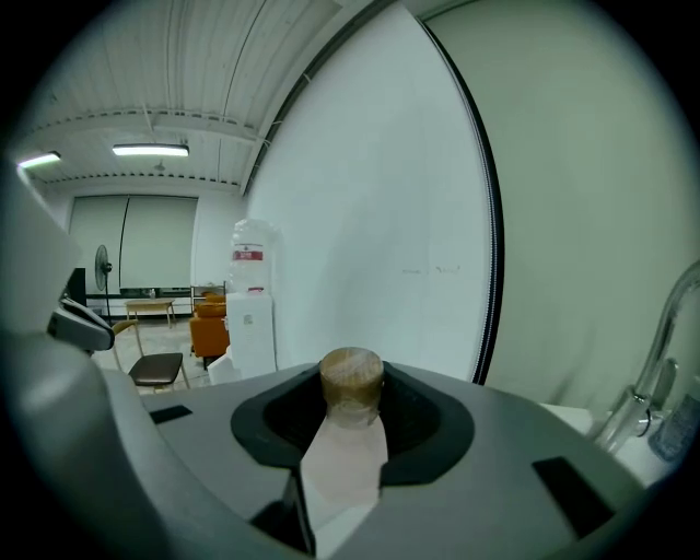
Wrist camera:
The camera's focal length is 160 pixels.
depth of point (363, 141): 415 mm.
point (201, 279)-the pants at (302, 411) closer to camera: Not in this picture.
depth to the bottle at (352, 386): 78 mm.
